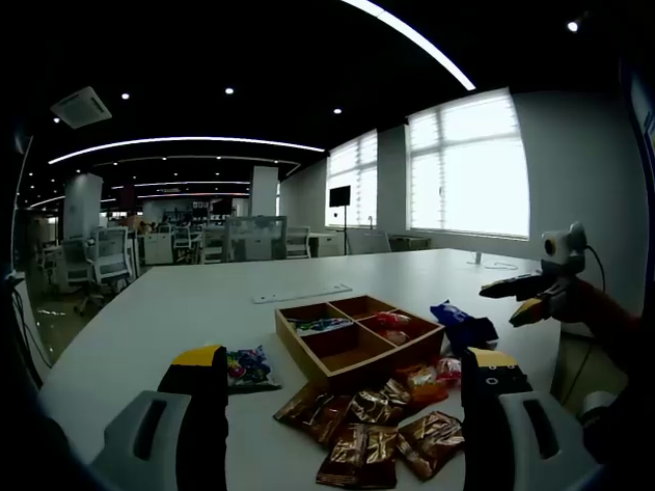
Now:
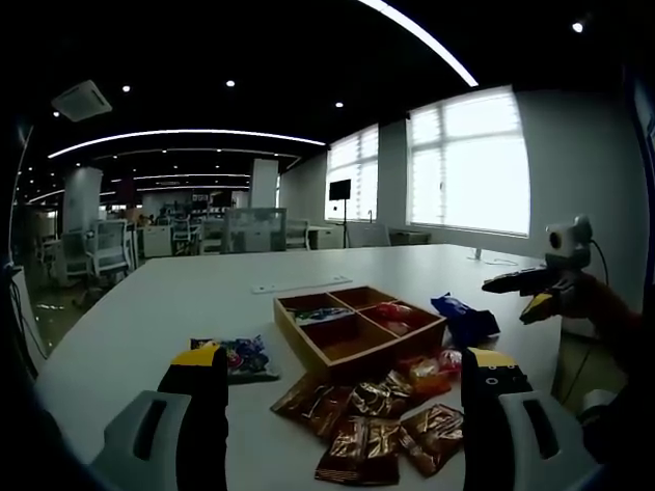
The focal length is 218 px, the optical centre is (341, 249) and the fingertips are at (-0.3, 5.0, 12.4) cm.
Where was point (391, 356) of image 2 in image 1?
[390, 365]
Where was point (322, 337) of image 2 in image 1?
[322, 348]
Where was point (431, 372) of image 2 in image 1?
[428, 380]
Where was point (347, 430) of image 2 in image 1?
[346, 436]
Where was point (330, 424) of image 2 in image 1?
[330, 431]
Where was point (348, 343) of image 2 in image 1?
[347, 353]
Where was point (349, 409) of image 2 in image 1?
[348, 417]
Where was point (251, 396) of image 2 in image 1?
[254, 404]
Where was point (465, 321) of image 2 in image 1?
[463, 328]
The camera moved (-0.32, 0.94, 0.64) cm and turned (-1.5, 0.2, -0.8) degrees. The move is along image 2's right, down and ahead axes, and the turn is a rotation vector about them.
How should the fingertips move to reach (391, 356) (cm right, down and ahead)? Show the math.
Match in image 1: (390, 365)
Lens distortion: too large to triangulate
Depth ≈ 23.4 cm
Right of the camera ≈ 6.0 cm
Down from the camera ≈ 12.8 cm
From the fingertips = (right, down, depth) − fingertips = (6.0, 12.8, 23.4) − (-0.3, 5.0, 12.4) = (6.3, 7.8, 11.0) cm
Between the fingers? no
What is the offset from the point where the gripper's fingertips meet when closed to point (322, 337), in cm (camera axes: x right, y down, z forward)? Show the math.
Match in image 1: (322, 348)
Lens distortion: small
Corrected for the turn = (322, 348) rotated by (1.5, -0.2, 0.8) degrees = (320, 341)
Shift in y = 341 − 337 = 4 px, too small to triangulate
Depth ≈ 28.7 cm
Right of the camera ≈ -2.7 cm
Down from the camera ≈ 12.3 cm
From the fingertips = (right, down, depth) − fingertips = (-2.7, 12.3, 28.7) − (-0.3, 5.0, 12.4) = (-2.4, 7.3, 16.3) cm
Between the fingers? no
